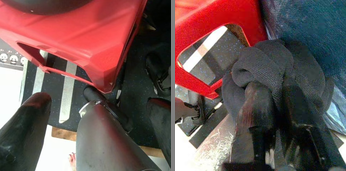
[request] If I drew a straight line from the bunched black cloth at (279, 74) to point (264, 57), how long would it be, in metres? Number only.
[reply] 0.015
[request] If I'm looking through this camera, how far away is the bunched black cloth at (279, 74), in metres? Number only.
[reply] 0.079
[request] How far into the scene is point (246, 21), counting from the camera, in metres? Number only.
[reply] 0.301
[request] Next: point (338, 44) or point (202, 29), which is closer to the camera?
[reply] point (338, 44)
[request] depth of point (272, 93)
[metres] Number only.
[reply] 0.073
